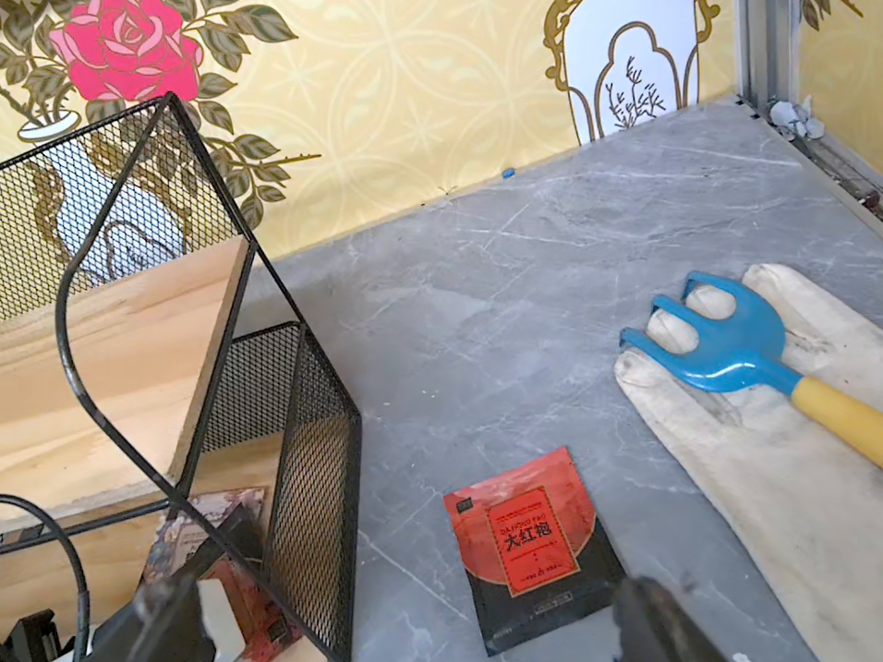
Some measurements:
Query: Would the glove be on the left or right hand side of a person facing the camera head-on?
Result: Left.
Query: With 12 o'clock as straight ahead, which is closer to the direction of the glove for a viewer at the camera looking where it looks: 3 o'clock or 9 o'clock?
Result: 3 o'clock.
